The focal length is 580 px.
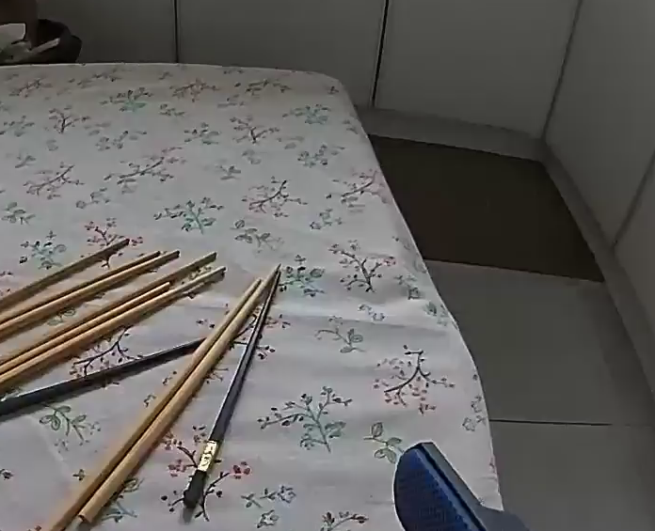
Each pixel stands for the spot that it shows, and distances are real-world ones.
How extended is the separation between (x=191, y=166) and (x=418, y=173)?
747 mm

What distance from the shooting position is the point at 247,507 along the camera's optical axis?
295mm

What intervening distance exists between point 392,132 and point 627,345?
0.646 meters

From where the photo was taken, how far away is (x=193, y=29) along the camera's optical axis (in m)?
1.038

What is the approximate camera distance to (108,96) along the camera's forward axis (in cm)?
61.0

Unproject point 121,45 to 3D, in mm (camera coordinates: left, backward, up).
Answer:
(384, -1043, 444)

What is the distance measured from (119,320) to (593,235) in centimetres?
96.8

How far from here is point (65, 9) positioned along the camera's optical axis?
3.209 feet

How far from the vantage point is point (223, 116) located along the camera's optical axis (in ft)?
1.984

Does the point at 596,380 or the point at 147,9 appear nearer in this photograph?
the point at 596,380

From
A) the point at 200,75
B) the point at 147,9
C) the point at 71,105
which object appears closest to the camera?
the point at 71,105

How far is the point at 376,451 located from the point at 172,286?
191 mm

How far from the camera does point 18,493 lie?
26.9 cm

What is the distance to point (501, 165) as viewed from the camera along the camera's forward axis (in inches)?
50.37

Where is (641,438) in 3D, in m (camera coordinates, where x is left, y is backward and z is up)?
(-0.505, -0.779, -0.246)

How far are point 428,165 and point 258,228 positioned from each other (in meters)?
0.821

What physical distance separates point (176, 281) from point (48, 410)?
14.1 cm

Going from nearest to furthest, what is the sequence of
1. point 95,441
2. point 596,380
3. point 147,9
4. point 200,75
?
point 95,441
point 200,75
point 596,380
point 147,9

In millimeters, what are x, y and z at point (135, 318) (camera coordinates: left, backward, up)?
(132, -383, -36)

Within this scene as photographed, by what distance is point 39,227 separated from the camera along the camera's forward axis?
438 millimetres

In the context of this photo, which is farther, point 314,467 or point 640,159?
point 640,159

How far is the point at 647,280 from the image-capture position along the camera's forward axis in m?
0.850

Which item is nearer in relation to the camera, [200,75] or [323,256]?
[323,256]
